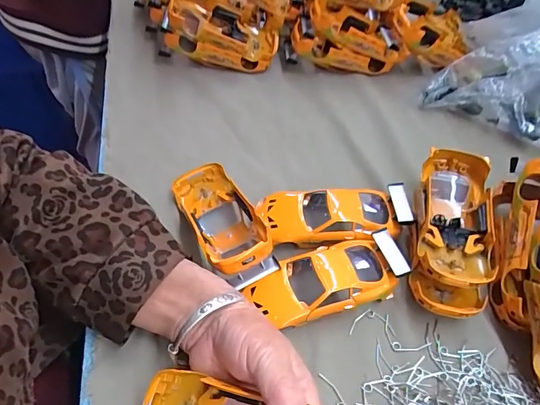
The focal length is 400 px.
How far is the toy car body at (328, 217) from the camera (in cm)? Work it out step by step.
Edge pixels: (262, 221), (395, 212)
Real span ≈ 11.8 cm
Span in the image = √((395 − 262)² + (221 − 212)²) = 133 px
Distance = focal length × real span ÷ span in the image = 400 × 11.8 ÷ 133 = 35.5 cm
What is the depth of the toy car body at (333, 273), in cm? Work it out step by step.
Edge pixels: (250, 301), (404, 256)
Real span ≈ 12.8 cm
Span in the image = √((404 − 250)² + (301 − 256)²) = 160 px
Distance = focal length × real span ÷ span in the image = 400 × 12.8 ÷ 160 = 32.0 cm
